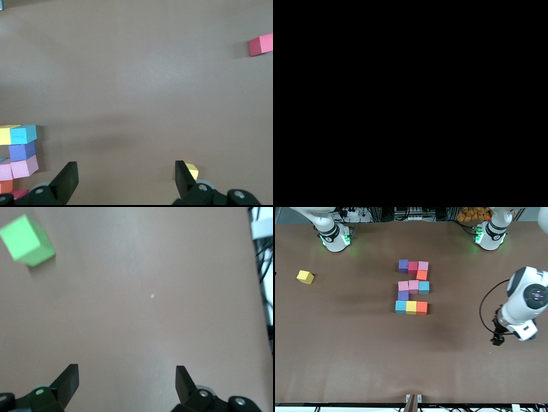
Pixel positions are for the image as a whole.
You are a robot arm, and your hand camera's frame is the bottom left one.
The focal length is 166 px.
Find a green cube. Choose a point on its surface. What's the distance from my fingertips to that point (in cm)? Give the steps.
Where the fingertips would meet: at (127, 373), depth ≈ 16.4 cm
Green cube: at (26, 240), depth ≈ 31.1 cm
Ahead = object depth - fingertip depth = 31.1 - 16.4 = 14.7 cm
Right of the fingertips ≈ -20.1 cm
Down from the fingertips ≈ -19.6 cm
Distance = √(ahead² + right² + down²) = √(14.7² + (-20.1)² + (-19.6)²) = 31.7 cm
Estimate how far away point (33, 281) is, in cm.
37.5
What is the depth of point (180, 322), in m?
0.392
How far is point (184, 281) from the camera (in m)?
0.385
